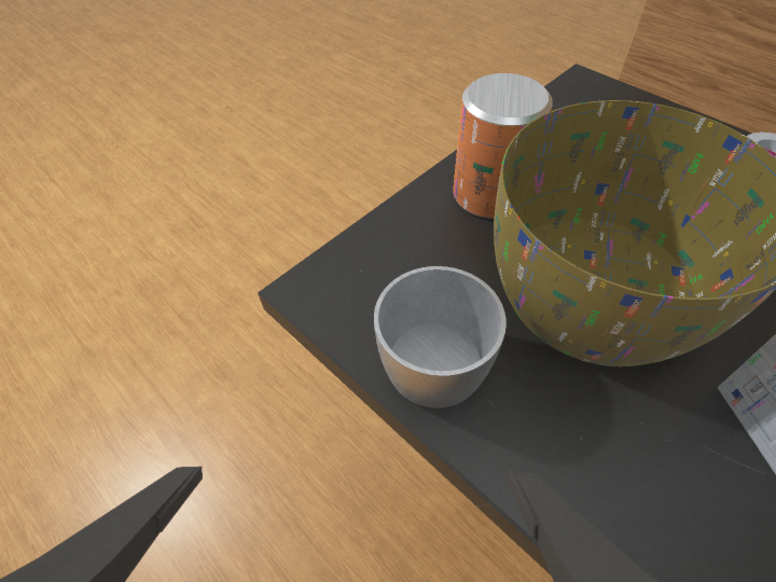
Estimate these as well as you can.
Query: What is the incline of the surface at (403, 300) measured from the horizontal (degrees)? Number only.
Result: 85
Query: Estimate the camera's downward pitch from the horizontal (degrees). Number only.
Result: 53
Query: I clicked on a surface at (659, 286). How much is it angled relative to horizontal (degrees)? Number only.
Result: 0
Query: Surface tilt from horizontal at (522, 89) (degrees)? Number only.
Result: 0
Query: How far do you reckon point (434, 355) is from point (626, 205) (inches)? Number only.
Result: 9.2
